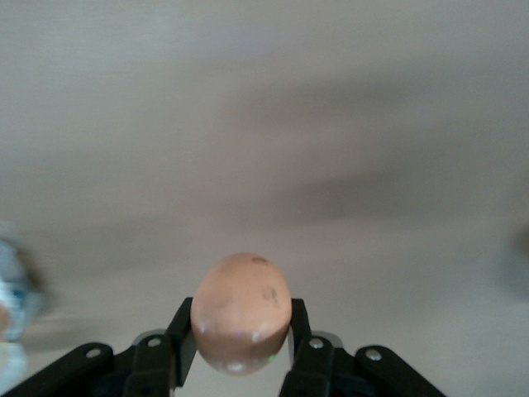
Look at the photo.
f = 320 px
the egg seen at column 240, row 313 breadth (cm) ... 4.2
